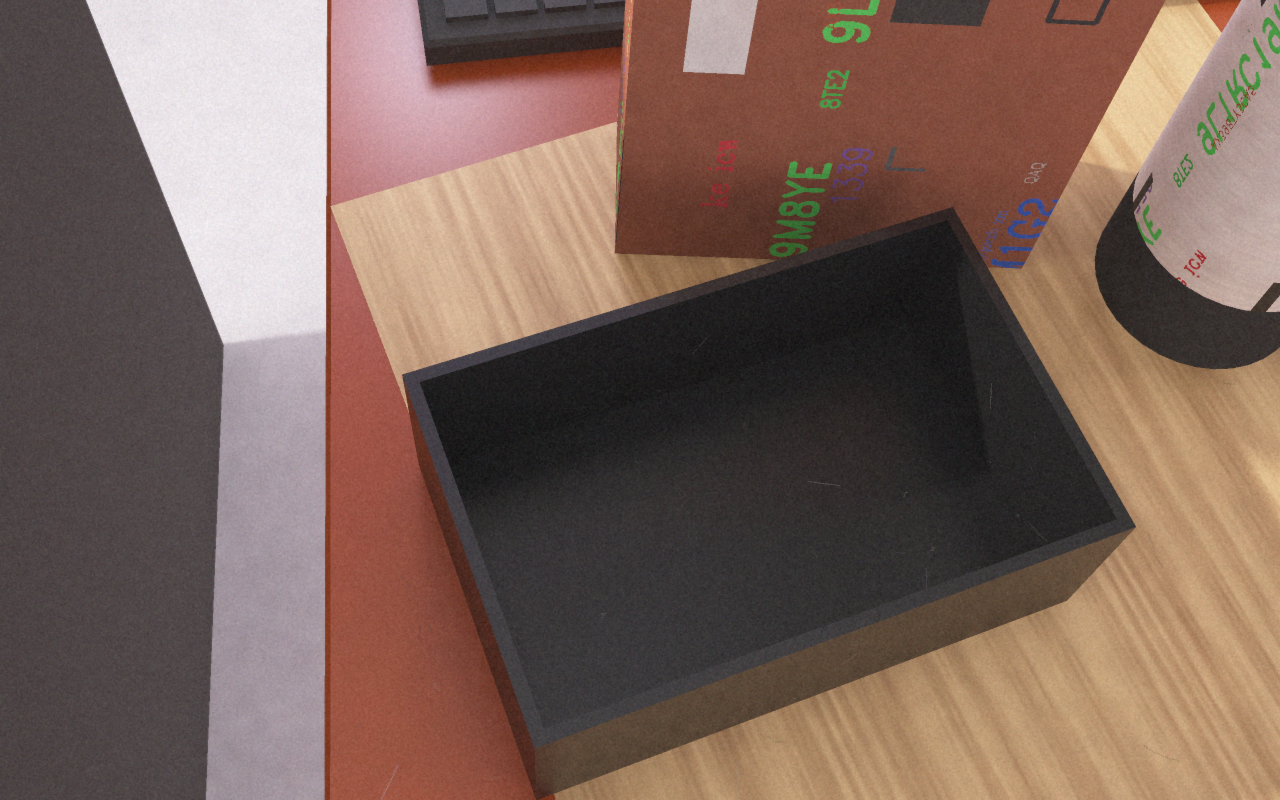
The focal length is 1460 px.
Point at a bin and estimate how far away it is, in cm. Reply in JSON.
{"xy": [754, 493], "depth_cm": 48.6}
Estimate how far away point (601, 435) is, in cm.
49.3
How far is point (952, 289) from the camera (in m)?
0.479
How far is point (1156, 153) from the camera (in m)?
0.487
